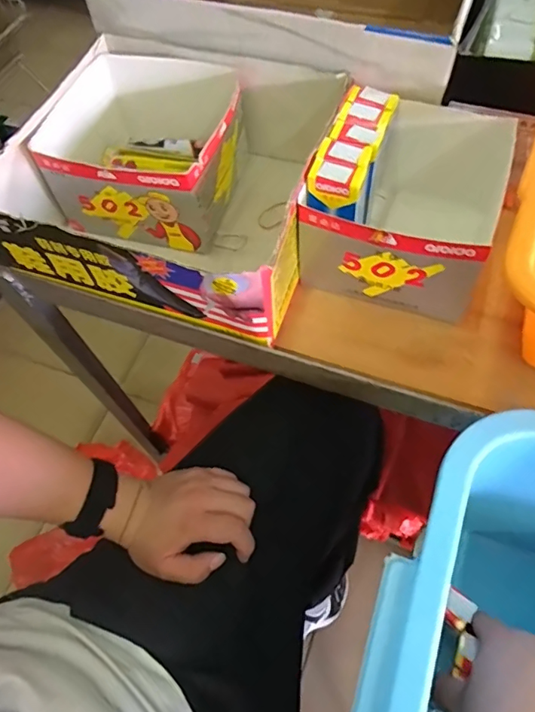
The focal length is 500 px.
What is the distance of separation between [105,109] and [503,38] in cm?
41.4

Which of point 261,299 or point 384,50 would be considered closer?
point 261,299

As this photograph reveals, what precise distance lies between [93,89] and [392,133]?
27.6 centimetres

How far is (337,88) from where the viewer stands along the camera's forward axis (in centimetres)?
41.7

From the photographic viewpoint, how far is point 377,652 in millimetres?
294

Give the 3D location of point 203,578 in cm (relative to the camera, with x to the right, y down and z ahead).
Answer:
(-5.5, 18.9, 43.3)

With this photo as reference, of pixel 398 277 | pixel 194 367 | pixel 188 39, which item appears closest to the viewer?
pixel 398 277

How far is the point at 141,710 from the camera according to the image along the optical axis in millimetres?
380

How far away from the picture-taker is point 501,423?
329mm

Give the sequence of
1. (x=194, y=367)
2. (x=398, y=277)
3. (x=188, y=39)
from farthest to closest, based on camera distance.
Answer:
(x=194, y=367) → (x=188, y=39) → (x=398, y=277)

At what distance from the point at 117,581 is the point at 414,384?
33.3 cm

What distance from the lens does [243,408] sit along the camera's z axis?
0.597 m

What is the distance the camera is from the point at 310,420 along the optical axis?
1.890 feet

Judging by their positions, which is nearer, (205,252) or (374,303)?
(374,303)

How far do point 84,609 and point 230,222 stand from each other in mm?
376

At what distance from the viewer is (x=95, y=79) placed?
1.474 feet

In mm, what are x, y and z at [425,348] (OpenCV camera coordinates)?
(126, -7, 397)

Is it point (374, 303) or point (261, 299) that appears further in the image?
point (374, 303)

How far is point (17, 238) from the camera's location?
37.6 centimetres

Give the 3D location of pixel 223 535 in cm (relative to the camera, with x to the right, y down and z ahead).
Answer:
(-3.7, 15.1, 42.8)

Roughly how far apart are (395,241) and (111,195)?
24.1cm

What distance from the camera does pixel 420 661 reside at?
0.280 m

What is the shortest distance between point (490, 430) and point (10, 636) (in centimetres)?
39.0
